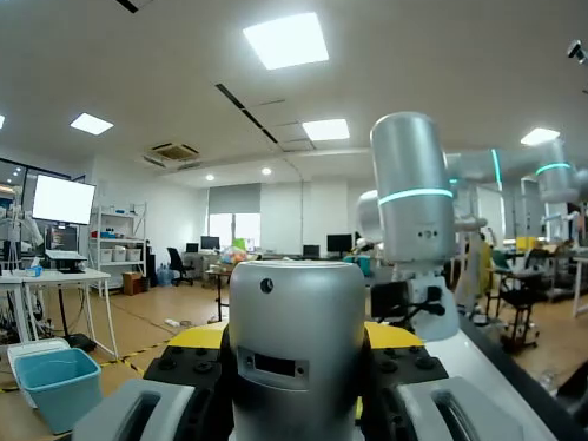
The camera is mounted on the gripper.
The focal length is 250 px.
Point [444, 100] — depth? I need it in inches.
Estimated at 92.0 inches.
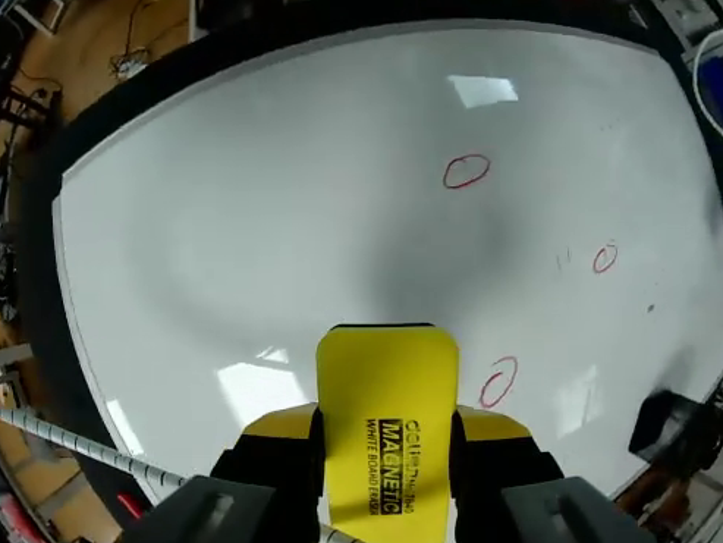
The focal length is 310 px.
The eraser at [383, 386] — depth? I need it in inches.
Estimated at 3.7 inches.
